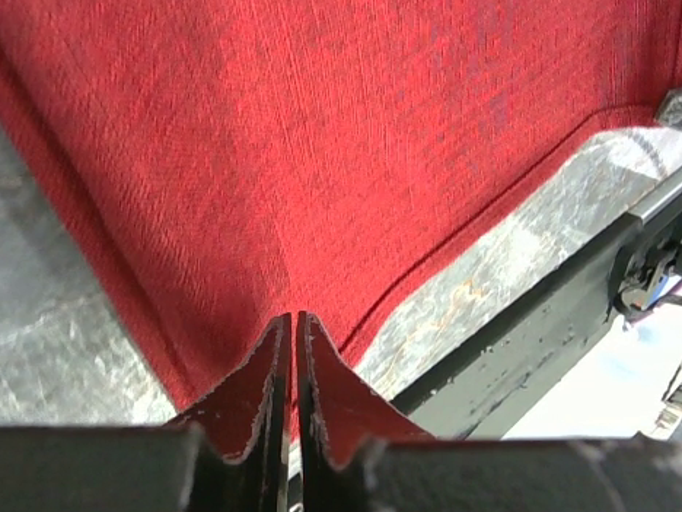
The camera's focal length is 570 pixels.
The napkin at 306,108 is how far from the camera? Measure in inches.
Depth: 5.6 in.
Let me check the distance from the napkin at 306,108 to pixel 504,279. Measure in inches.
Close to 6.9 in.
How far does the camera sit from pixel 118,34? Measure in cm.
Approximately 10.0 cm.
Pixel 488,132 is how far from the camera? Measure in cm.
20.3 cm.
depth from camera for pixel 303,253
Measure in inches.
6.5 in from the camera.
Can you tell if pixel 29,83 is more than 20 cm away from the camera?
nope
